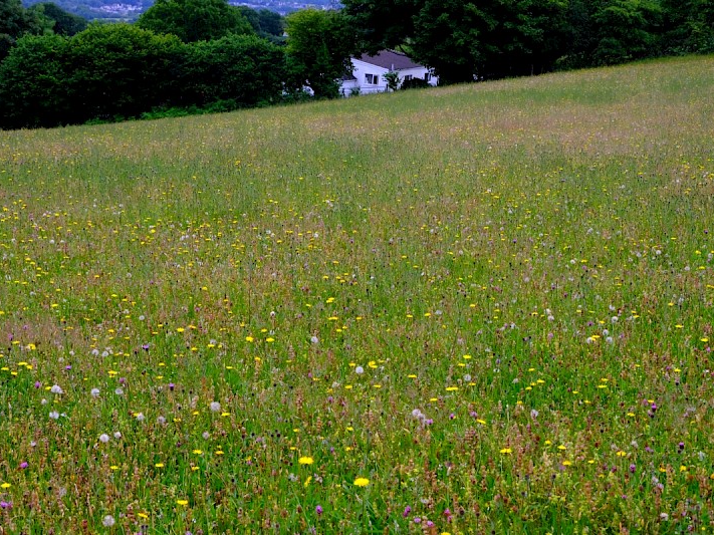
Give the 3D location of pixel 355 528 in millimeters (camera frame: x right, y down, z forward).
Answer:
(-5, 1186, 3214)

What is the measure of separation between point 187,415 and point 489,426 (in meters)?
1.83

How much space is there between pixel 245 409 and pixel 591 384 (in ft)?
7.50

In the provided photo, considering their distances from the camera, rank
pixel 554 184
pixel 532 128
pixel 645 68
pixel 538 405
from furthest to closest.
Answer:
pixel 645 68, pixel 532 128, pixel 554 184, pixel 538 405

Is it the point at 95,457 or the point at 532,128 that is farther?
the point at 532,128

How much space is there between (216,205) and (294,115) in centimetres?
1710

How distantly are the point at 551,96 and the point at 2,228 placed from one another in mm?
22037

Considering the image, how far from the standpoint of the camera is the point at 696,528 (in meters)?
3.20

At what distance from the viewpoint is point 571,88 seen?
1134 inches

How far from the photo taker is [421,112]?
2492 cm

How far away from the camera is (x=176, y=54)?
148 ft

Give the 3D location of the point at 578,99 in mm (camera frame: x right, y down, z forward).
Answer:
(7890, -5967, 25364)

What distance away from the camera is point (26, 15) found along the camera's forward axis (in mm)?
61180

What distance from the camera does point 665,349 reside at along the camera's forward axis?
16.9ft

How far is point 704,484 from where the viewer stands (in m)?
3.45

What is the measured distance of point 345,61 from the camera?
45995mm

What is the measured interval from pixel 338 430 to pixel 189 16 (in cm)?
7545

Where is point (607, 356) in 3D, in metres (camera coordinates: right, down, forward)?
(1.78, 0.64, 5.09)

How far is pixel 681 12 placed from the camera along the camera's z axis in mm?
46350

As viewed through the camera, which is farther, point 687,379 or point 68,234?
point 68,234

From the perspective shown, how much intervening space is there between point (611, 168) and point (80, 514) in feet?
35.6

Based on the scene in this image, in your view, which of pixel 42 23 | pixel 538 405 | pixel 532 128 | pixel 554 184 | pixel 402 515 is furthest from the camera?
pixel 42 23

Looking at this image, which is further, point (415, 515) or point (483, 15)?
point (483, 15)
